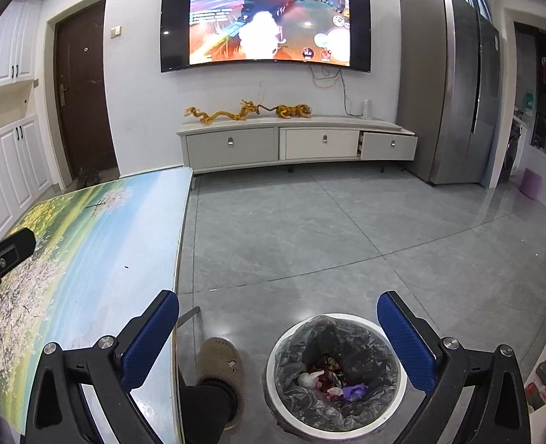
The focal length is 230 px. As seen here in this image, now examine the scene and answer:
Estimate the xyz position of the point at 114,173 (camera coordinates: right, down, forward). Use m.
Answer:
(-1.547, -0.472, 1.855)

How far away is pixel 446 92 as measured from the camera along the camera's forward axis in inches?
45.99

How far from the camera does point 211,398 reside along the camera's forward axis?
33.2cm

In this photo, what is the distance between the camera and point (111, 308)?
20.1 cm

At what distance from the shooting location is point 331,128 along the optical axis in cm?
146.0

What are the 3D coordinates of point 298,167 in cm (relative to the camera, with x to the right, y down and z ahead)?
(19.8, -42.3, 176.7)

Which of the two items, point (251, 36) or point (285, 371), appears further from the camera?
point (251, 36)

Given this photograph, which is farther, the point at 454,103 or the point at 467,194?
the point at 467,194

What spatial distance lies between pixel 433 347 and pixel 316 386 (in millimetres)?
446

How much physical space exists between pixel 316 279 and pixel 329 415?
0.60 meters

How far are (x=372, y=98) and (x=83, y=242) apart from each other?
2109 mm

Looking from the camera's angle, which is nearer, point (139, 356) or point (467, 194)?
point (139, 356)

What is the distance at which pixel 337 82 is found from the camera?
1542 millimetres

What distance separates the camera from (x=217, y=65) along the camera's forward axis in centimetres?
126.9

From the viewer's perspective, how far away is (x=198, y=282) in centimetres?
82.3

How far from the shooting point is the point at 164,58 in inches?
44.11

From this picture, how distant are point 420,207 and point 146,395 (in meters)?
1.59

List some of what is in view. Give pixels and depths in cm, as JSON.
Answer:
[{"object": "grey plastic bag", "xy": [335, 374], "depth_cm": 41.1}]
